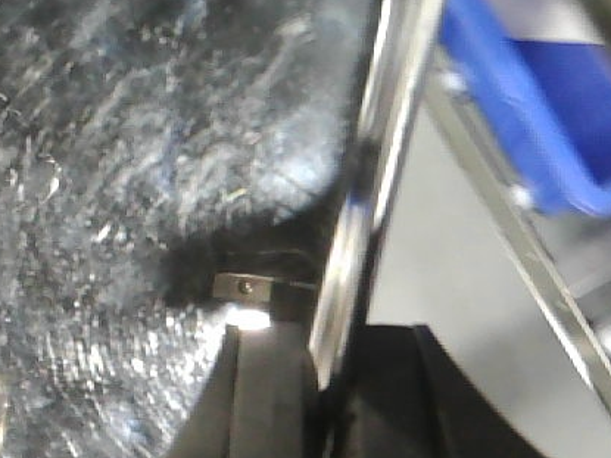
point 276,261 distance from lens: 0.146m.
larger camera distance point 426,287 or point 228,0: Point 426,287.
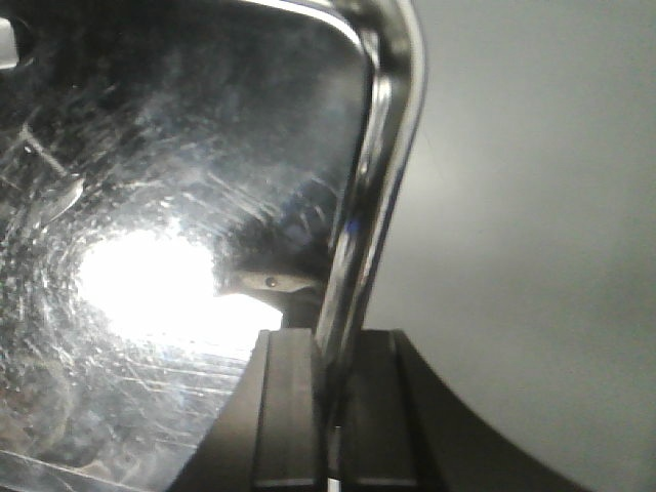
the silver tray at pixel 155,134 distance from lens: 0.144m.
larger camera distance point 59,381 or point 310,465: Point 59,381.
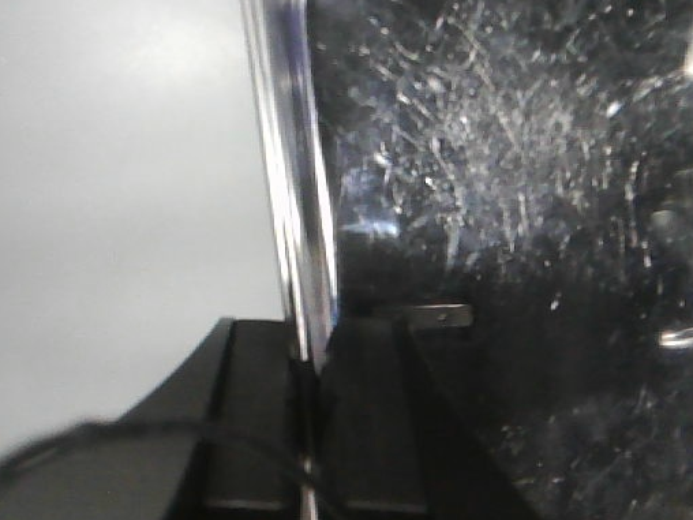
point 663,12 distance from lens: 0.155m.
